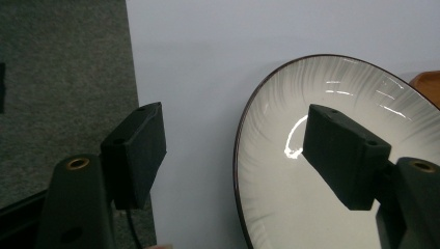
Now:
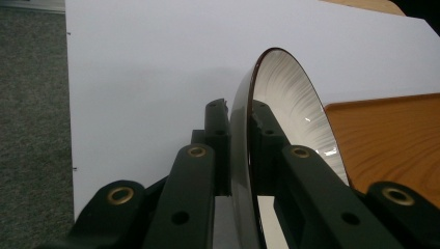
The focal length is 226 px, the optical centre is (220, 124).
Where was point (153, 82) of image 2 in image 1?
[217, 49]
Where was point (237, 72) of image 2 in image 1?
[306, 37]
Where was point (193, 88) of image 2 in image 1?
[260, 55]
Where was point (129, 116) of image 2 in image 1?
[195, 86]
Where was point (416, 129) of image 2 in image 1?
out of view
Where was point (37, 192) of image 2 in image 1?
hidden
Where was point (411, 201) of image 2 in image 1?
on the gripper
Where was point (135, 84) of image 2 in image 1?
[199, 51]
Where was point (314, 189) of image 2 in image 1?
on the gripper
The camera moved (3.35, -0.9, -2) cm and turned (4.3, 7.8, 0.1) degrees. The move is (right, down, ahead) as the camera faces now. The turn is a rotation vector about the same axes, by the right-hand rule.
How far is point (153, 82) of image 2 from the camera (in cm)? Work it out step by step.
Same point in image 1: (217, 49)
Lens distortion: small
With the camera's turn undone = (217, 49) rotated by (-4.3, -7.8, -0.1) degrees = (186, 67)
Parallax in x = 186 - 153 = 33 px
Pixels from centre = 186 - 220 = -34 px
Depth = (focal length * move right - pixels from centre * move ahead) / parallax = (226 * 3.35 - (-34) * (-2)) / 33 = (757.1 - 68) / 33 = 689.1 / 33 = 20.9 cm
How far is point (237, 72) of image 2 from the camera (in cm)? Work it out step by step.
Same point in image 1: (306, 37)
Lens distortion: small
With the camera's turn undone = (306, 37) rotated by (-4.3, -7.8, -0.1) degrees = (271, 59)
Parallax in x = 271 - 237 = 34 px
Pixels from centre = 271 - 220 = 51 px
Depth = (focal length * move right - pixels from centre * move ahead) / parallax = (226 * 3.35 - 51 * (-2)) / 34 = (757.1 - (-102)) / 34 = 859.1 / 34 = 25.3 cm
